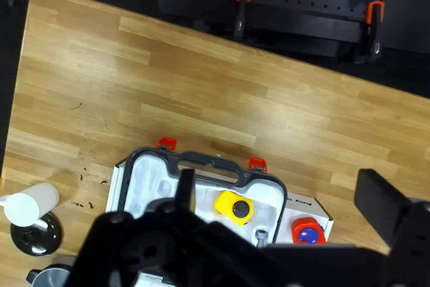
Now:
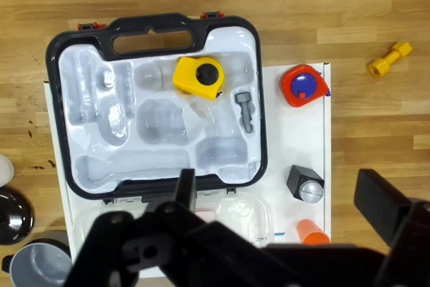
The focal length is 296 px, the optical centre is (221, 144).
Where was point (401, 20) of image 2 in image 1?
[399, 185]
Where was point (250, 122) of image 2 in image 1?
hidden
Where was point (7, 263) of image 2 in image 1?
[31, 278]
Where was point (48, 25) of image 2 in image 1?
[124, 102]
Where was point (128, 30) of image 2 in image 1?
[193, 161]
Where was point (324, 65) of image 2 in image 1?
[328, 221]
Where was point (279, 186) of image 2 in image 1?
out of view
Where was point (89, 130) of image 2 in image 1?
hidden
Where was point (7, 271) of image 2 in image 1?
[30, 283]
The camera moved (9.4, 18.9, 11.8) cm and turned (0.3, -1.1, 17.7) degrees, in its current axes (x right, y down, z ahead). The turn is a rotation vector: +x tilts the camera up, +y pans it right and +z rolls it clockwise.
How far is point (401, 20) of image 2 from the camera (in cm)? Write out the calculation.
Match in image 1: (399, 185)
Lens distortion: small
Without the rotation = (399, 185) rotated by (-0.3, 1.1, -17.7) degrees = (411, 129)
Shift in y = 129 - 20 = 109 px
Pixels from centre = 129 - 144 = -15 px
Depth = (focal length * move down - pixels from centre * move ahead) / shift = (296 * 18.9 - (-15) * 11.8) / 109 = (5594.4 - (-177)) / 109 = 5771.4 / 109 = 52.9 cm
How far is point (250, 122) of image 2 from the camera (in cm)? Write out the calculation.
Match in image 1: hidden, so can't triangulate
Estimated depth ≈ 39.3 cm
